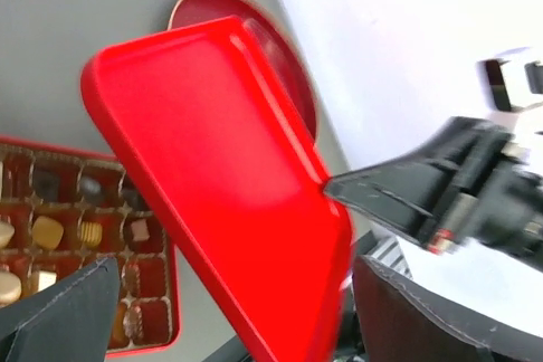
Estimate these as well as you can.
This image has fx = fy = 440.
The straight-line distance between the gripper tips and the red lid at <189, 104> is 12.0 cm.
